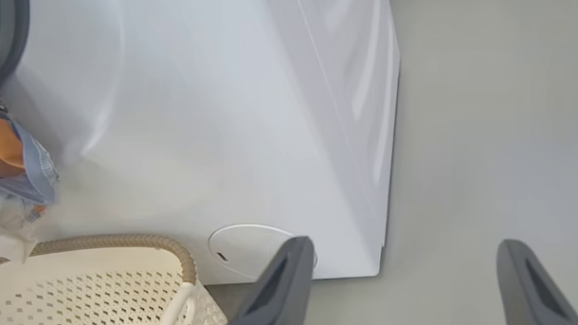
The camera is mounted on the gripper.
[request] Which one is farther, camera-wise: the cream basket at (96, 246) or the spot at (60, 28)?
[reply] The cream basket at (96, 246) is the more distant one.
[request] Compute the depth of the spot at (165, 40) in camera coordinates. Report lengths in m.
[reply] 0.29 m.
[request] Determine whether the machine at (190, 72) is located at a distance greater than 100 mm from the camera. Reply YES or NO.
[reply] YES
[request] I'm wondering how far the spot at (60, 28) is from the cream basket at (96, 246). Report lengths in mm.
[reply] 226 mm or so.
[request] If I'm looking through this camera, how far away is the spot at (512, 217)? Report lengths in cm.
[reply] It's 45 cm away.
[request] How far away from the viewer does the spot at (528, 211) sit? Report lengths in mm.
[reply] 445 mm, roughly.
